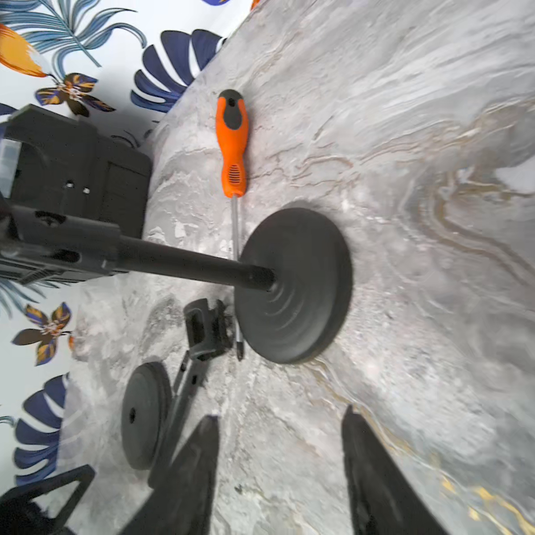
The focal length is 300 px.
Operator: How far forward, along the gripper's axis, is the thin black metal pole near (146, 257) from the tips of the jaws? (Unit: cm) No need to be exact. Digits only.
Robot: 8
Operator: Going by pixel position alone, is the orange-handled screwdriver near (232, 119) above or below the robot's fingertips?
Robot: Above.
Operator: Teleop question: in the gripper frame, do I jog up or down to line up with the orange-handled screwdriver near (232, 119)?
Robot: up
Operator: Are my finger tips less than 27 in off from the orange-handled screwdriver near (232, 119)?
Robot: Yes.
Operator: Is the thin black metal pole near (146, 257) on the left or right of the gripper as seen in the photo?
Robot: left
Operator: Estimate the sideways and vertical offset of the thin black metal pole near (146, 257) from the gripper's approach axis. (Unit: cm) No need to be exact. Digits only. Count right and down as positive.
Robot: [-7, -2]
